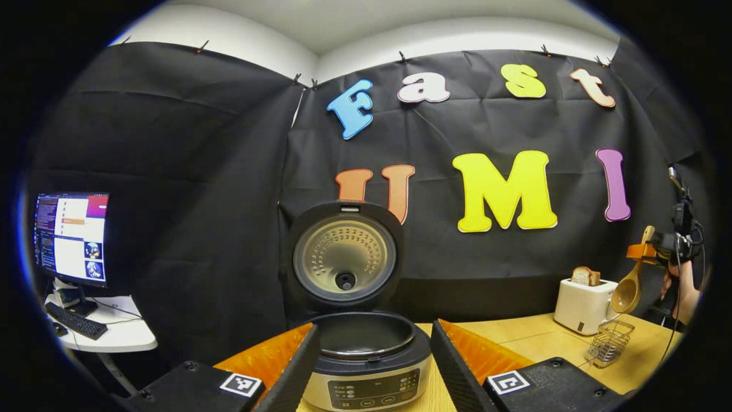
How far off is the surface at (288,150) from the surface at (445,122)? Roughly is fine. roughly 72 cm
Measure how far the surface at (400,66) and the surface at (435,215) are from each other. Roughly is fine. roughly 84 cm
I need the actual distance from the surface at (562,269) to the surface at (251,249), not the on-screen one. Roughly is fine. roughly 114 cm
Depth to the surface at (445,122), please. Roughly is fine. roughly 77 cm
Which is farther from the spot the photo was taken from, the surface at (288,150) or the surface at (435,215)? the surface at (288,150)
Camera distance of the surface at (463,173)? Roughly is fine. roughly 71 cm
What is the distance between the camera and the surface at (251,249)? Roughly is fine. roughly 85 cm
